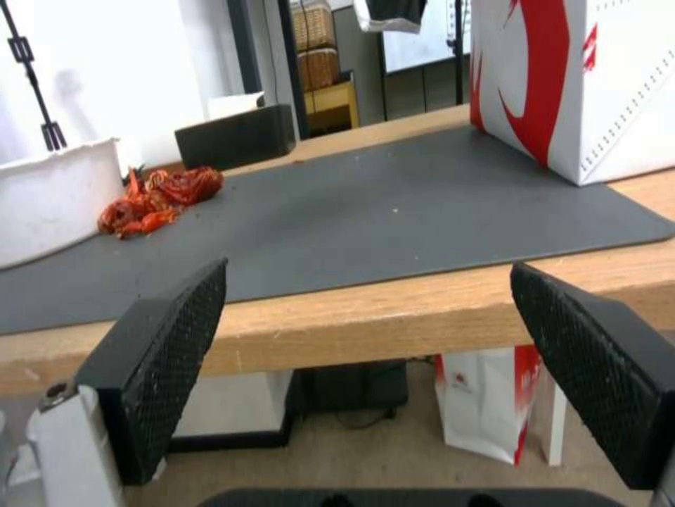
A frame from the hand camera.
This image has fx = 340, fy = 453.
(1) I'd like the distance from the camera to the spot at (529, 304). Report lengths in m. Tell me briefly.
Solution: 0.108 metres from the camera.
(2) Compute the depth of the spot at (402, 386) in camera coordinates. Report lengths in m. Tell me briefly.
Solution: Estimated at 1.203 metres.
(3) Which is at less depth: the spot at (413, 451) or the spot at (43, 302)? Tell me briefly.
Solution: Closer: the spot at (43, 302)
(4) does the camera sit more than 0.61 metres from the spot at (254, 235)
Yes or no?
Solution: no
